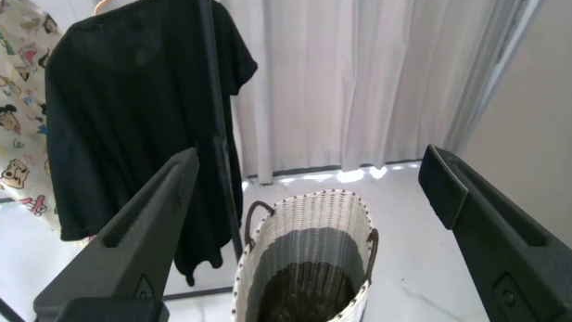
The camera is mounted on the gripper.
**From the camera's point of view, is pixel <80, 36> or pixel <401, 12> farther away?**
Pixel <401, 12>

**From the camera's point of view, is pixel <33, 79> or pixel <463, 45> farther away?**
Pixel <463, 45>

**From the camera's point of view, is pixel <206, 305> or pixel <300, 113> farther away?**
Pixel <300, 113>

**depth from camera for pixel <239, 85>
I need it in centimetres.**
72.4 cm

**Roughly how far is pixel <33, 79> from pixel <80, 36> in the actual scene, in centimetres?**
22.3 cm

